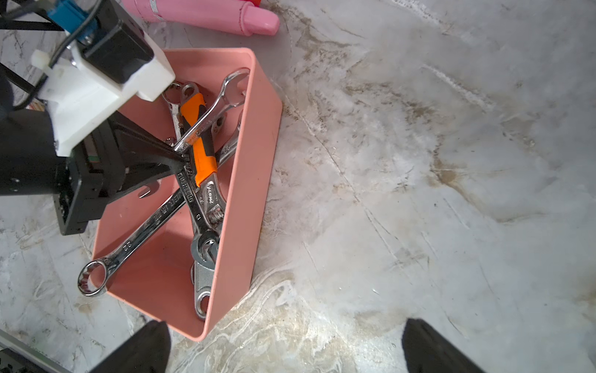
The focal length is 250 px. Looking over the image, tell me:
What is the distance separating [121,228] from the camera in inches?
10.58

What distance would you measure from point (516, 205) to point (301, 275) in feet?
0.644

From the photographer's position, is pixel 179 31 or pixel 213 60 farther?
pixel 179 31

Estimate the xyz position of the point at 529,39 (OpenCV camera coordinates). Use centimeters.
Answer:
(19.0, -11.2, 21.5)

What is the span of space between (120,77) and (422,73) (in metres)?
0.246

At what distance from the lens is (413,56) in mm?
243

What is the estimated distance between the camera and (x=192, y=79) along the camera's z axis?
27.9cm

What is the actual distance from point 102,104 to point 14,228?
21.03 inches

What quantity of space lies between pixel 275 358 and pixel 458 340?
0.582 feet

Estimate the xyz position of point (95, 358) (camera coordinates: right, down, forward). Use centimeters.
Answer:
(-30.7, 24.2, 35.8)

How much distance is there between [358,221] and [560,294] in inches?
6.17

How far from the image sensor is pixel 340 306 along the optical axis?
0.249 meters

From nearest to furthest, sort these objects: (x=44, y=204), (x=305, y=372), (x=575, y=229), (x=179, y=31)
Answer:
(x=575, y=229)
(x=305, y=372)
(x=179, y=31)
(x=44, y=204)

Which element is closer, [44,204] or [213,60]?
[213,60]

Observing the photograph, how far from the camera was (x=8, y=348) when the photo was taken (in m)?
0.427

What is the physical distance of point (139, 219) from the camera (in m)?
0.287

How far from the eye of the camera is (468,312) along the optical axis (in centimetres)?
21.5

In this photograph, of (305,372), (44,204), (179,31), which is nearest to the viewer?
(305,372)

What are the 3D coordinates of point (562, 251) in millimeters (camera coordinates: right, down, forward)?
(203, 46, 199)

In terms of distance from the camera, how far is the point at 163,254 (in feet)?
1.036

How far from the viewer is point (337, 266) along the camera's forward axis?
253mm

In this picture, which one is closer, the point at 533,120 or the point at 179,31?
the point at 533,120

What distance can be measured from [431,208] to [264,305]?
0.643 feet
